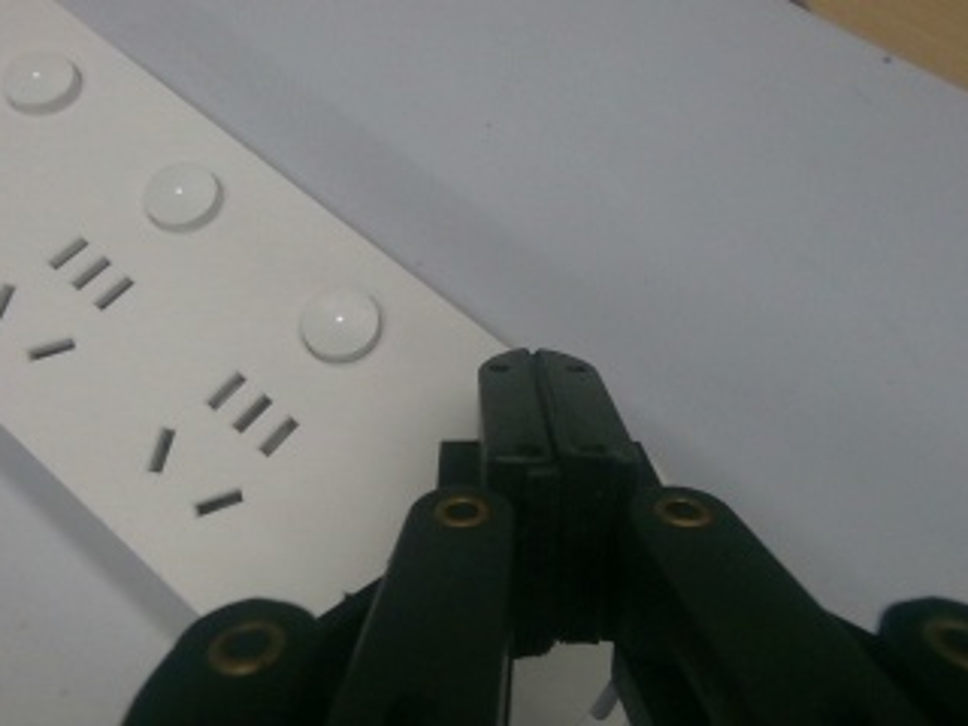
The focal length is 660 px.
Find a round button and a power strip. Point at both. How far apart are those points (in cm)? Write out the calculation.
Round button: pixel (340, 325), depth ≈ 11.8 cm
Power strip: pixel (201, 349), depth ≈ 11.6 cm
Difference in the image plane ≈ 2.4 cm
Depth difference = 11.8 − 11.6 = 0.2 cm
Straight-line distance = √(difference in the image plane² + depth difference²) = √(2.4² + 0.2²) = 2.4 cm
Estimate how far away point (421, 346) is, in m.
0.12
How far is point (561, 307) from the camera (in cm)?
16.1
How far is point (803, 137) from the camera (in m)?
0.19
